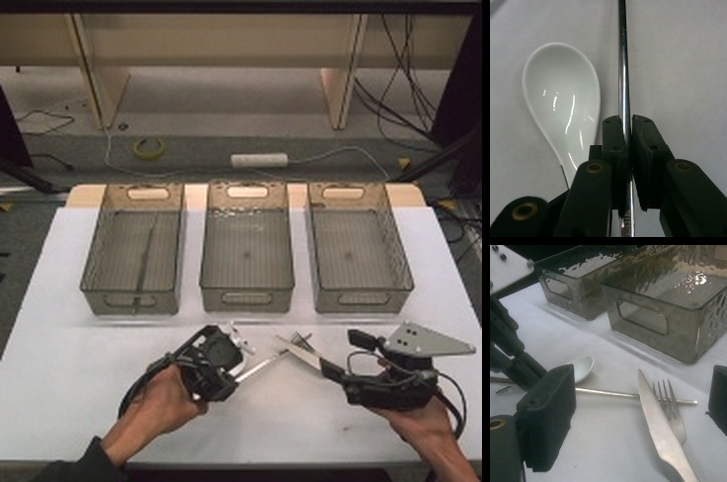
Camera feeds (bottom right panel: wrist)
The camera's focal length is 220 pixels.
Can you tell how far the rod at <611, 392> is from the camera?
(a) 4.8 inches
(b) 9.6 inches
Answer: b
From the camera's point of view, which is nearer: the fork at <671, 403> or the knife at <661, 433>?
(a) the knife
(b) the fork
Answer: a
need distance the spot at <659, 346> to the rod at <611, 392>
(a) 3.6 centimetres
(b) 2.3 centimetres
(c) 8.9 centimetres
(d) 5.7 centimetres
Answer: c
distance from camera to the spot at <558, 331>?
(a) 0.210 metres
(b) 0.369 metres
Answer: b
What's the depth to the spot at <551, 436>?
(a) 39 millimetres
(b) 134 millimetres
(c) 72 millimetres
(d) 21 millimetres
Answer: c
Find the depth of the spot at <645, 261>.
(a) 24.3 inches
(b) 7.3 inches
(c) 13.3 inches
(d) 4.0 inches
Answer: c
